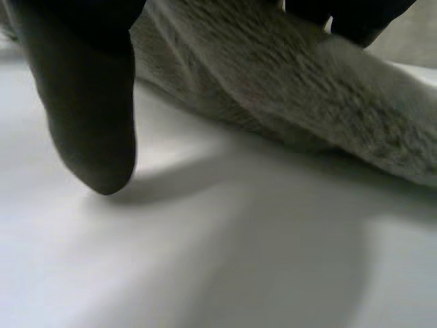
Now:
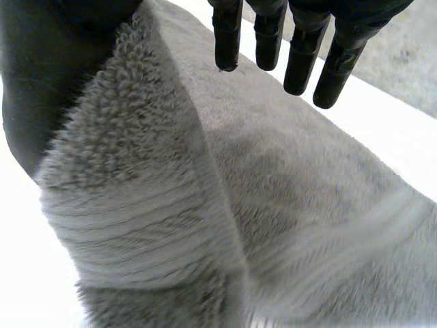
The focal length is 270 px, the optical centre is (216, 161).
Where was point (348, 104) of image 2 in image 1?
out of view
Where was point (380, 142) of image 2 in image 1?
out of view
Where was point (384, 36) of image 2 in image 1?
out of view
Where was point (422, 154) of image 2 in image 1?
out of view
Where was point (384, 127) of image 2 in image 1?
out of view
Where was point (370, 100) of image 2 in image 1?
out of view
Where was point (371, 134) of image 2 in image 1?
out of view
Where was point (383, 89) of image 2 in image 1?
out of view
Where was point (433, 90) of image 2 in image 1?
out of view
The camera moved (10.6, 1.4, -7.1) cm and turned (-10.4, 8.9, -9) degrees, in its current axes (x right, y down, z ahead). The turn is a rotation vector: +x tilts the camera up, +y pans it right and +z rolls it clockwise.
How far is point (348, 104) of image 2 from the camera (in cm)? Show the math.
Match in image 1: out of view, so can't triangulate
Estimated depth ≈ 40.7 cm
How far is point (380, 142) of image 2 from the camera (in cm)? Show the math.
Match in image 1: out of view, so can't triangulate
Estimated depth ≈ 33.8 cm
